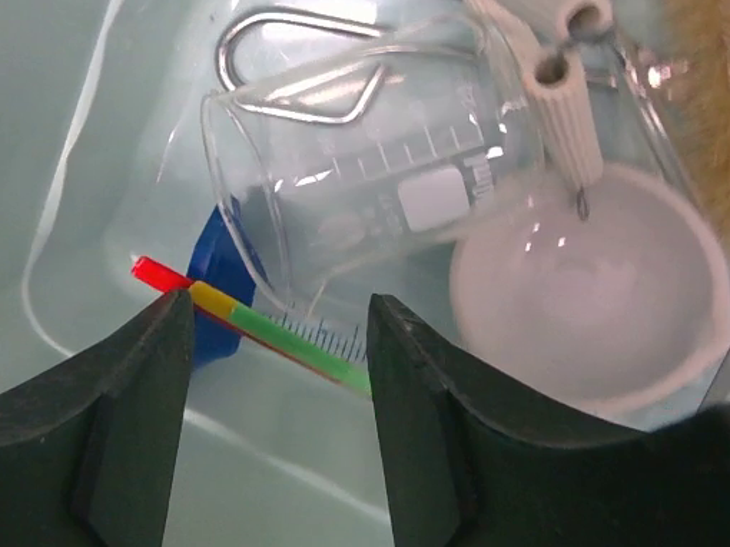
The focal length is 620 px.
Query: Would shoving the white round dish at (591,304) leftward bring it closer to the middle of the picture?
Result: yes
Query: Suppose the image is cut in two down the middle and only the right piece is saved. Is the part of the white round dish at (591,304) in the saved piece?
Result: yes
